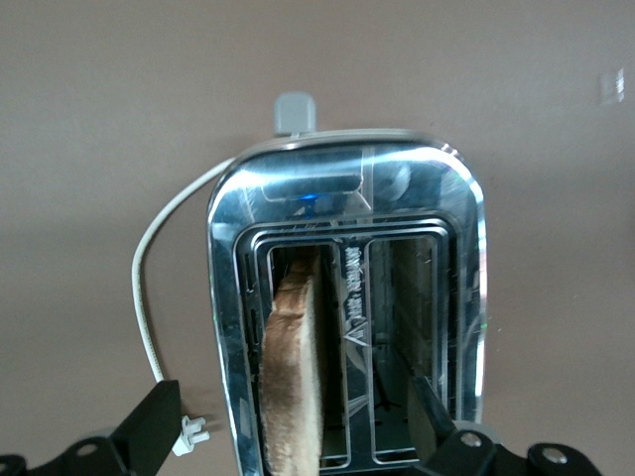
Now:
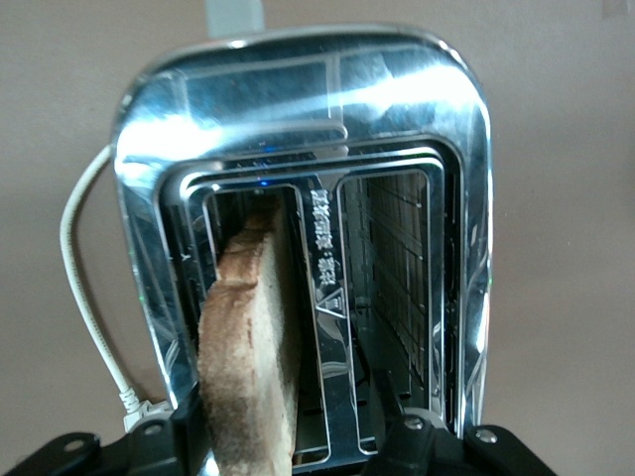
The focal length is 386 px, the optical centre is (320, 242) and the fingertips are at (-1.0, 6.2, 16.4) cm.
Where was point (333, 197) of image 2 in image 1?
[362, 253]
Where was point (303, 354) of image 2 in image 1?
[328, 379]
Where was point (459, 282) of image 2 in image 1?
[458, 323]
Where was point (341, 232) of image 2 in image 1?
[367, 279]
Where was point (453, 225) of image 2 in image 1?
[454, 278]
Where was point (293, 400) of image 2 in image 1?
[321, 414]
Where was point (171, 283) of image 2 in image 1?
[238, 310]
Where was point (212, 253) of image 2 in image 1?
[270, 290]
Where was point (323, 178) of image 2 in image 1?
[356, 239]
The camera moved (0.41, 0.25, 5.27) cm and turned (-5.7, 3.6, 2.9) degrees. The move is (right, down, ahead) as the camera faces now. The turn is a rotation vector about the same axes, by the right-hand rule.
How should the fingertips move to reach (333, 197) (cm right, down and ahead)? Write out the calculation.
In image 1: (362, 253)
Lens distortion: small
Without the rotation = (362, 253) rotated by (5.7, -3.6, -2.9) degrees = (337, 213)
Parallax in y = 213 - 197 = 16 px
Pixels from centre = 213 - 242 = -29 px
Depth = (focal length * move down - pixels from centre * move ahead) / parallax = (386 * 0.25 - (-29) * 5.27) / 16 = (96.5 - (-152.83)) / 16 = 249.33 / 16 = 15.6 cm
Right of the camera = (x - centre x) * depth / focal length = (333 - 320) * 15.6 / 386 = 0.5 cm
Down from the camera = (y - centre y) * depth / focal length = (197 - 242) * 15.6 / 386 = -1.8 cm
Offset = (right, down, depth) - fingertips = (0.5, -1.8, 15.6) - (-1.0, 6.2, 16.4) = (1.5, -8.0, -0.8) cm
Would closing now pinch that exact spot? no
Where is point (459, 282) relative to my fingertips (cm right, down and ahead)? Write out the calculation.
In image 1: (458, 323)
Lens distortion: small
Without the rotation = (458, 323) rotated by (5.7, -3.6, -2.9) degrees = (432, 276)
Parallax in x = 432 - 459 = -27 px
Pixels from centre = 432 - 320 = 112 px
Depth = (focal length * move right - pixels from centre * move ahead) / parallax = (386 * 0.41 - 112 * 5.27) / (-27) = (158.26 - 590.24) / (-27) = -431.98 / (-27) = 16.0 cm
Right of the camera = (x - centre x) * depth / focal length = (459 - 320) * 16.0 / 386 = 5.8 cm
Down from the camera = (y - centre y) * depth / focal length = (282 - 242) * 16.0 / 386 = 1.7 cm
Offset = (right, down, depth) - fingertips = (5.8, 1.7, 16.0) - (-1.0, 6.2, 16.4) = (6.8, -4.5, -0.4) cm
Would closing now pinch that exact spot? no
